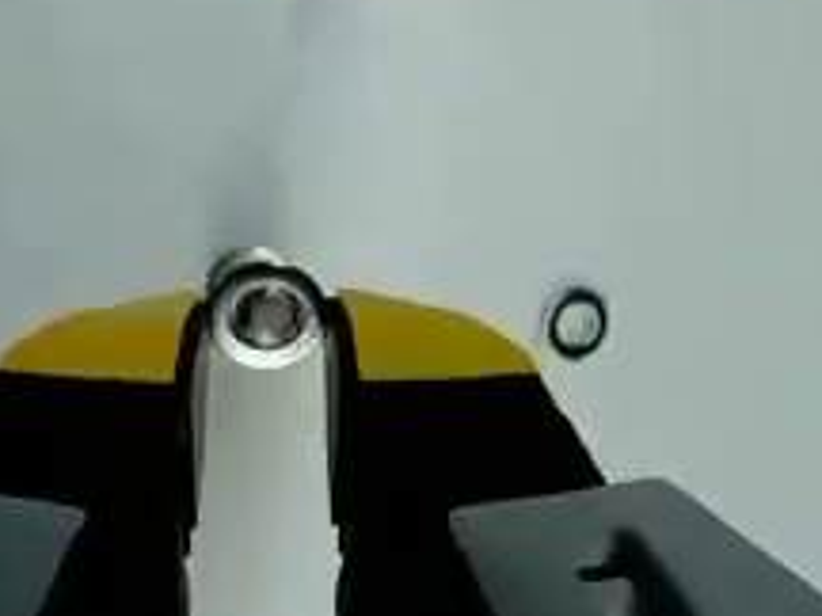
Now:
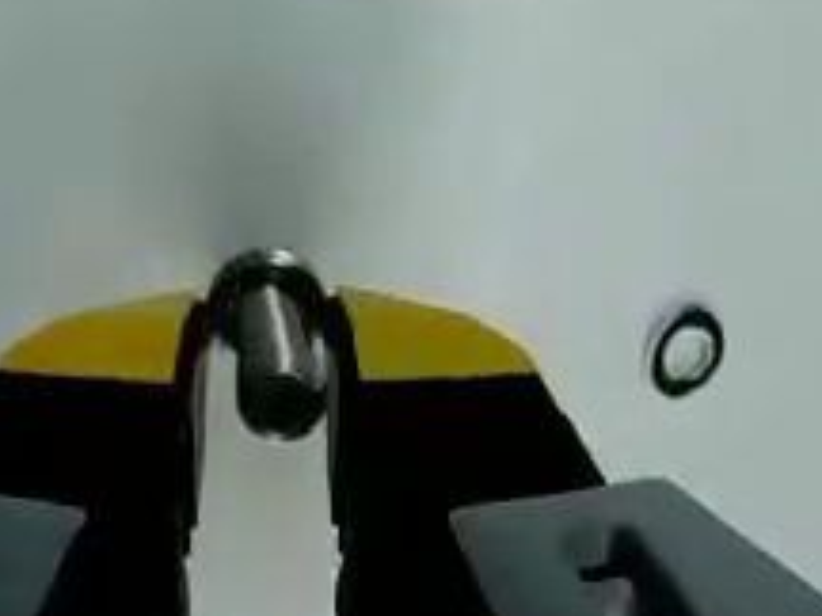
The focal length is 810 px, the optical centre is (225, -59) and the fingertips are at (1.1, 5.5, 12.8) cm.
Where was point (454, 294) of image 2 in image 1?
[432, 291]
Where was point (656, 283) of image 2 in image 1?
[551, 269]
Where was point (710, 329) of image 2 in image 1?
[595, 306]
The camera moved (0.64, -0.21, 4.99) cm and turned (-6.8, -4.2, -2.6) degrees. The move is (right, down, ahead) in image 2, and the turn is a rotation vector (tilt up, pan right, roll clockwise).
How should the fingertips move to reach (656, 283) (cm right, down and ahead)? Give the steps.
Same point in image 1: (551, 269)
Lens distortion: too large to triangulate
Depth by eye ≈ 13.5 cm
Right of the camera ≈ 8.6 cm
Down from the camera ≈ 6.9 cm
Offset = (right, down, depth) − fingertips = (8.6, 6.9, 13.5) − (1.1, 5.5, 12.8) = (7.5, 1.4, 0.7) cm
Is that point where the fingertips would close? no
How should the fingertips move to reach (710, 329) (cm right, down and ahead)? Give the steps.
Same point in image 1: (595, 306)
Lens distortion: too large to triangulate
Depth by eye ≈ 13.1 cm
Right of the camera ≈ 10.0 cm
Down from the camera ≈ 8.0 cm
Offset = (right, down, depth) − fingertips = (10.0, 8.0, 13.1) − (1.1, 5.5, 12.8) = (8.9, 2.5, 0.3) cm
Is that point where the fingertips would close? no
